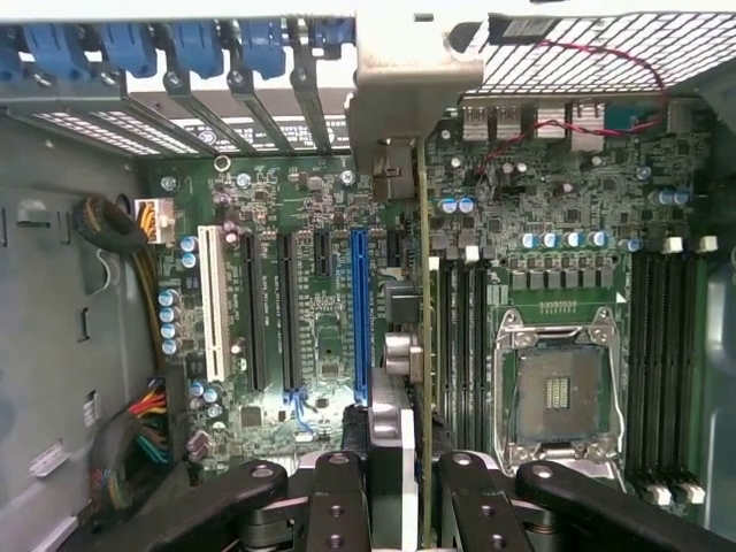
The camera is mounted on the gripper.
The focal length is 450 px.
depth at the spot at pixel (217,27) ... 133 mm.
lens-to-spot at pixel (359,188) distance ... 257 mm.
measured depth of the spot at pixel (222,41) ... 137 mm.
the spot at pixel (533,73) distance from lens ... 187 mm.
